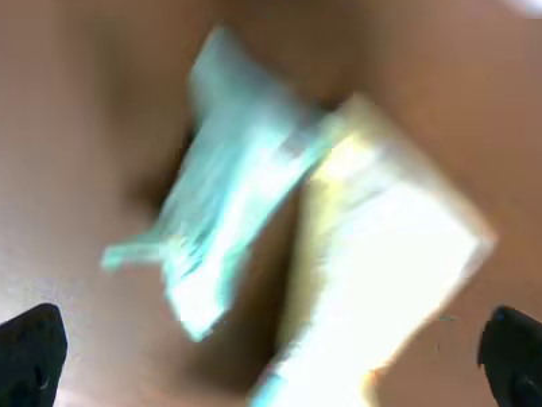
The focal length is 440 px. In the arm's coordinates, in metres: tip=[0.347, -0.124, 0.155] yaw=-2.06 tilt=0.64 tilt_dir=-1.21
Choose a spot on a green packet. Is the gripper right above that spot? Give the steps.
Green packet: pixel (259, 146)
Spot straight below the gripper: (139, 237)
Gap right in the picture ≈ 0.058 m
Gap up in the picture ≈ 0.050 m
Picture right, in the arm's axes = (cos(yaw), sin(yaw)) = (cos(-2.06), sin(-2.06)) = (-0.470, -0.883)
Picture up, in the arm's axes = (-sin(yaw), cos(yaw)) = (0.883, -0.470)
Move = gap right · picture right + gap up · picture up = 0.058 · (-0.470, -0.883) + 0.050 · (0.883, -0.470) = (0.017, -0.075) m
Target = tip + move = (0.347, -0.124) + (0.017, -0.075) = (0.364, -0.199) m
Length of the move = √(0.017² + (-0.075)²) = 0.077 m
Lined up (within 0.02 m)? 0.077 ≥ 0.02, so no
